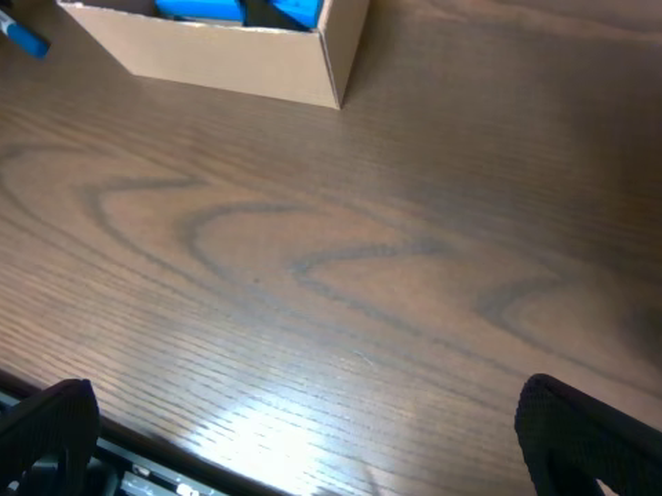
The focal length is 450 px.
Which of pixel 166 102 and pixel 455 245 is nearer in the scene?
pixel 455 245

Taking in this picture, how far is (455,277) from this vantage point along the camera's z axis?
323mm

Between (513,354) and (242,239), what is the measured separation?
0.21 meters

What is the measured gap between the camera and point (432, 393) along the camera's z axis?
0.31m

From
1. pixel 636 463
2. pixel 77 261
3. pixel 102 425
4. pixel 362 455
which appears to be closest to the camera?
pixel 636 463

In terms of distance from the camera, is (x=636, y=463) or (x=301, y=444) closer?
(x=636, y=463)

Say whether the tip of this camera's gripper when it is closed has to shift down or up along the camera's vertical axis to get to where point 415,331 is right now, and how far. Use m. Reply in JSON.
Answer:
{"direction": "down", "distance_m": 0.024}

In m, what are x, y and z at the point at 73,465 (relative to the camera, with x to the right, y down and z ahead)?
(-0.051, 0.043, 0.085)

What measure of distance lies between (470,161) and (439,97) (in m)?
0.06

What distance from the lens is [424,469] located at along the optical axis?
30.5cm

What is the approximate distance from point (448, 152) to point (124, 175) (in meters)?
0.26

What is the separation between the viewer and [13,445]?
0.07 metres

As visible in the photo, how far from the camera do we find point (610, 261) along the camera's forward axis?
313 millimetres

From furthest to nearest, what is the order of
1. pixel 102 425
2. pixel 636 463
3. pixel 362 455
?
pixel 102 425 > pixel 362 455 > pixel 636 463

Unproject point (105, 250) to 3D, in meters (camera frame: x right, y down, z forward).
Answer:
(-0.187, 0.002, 0.359)

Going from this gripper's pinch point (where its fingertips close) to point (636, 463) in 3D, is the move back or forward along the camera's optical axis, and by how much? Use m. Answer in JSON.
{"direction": "back", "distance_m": 0.030}

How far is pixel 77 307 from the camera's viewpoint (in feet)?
1.16

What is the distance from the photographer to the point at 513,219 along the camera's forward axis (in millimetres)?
325

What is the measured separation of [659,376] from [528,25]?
26.4cm

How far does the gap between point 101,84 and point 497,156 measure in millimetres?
339

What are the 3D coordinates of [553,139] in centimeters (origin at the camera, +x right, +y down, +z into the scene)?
(16.0, -7.8, 33.1)

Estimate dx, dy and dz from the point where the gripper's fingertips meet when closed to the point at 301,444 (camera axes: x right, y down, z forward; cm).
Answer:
(-1.5, 10.5, 22.2)

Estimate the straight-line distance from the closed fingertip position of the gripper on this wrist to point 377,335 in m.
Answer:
0.23

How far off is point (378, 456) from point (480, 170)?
216 mm

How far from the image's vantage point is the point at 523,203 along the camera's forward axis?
32.6 centimetres

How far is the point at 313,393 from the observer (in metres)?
0.32

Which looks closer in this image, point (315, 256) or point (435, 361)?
point (435, 361)
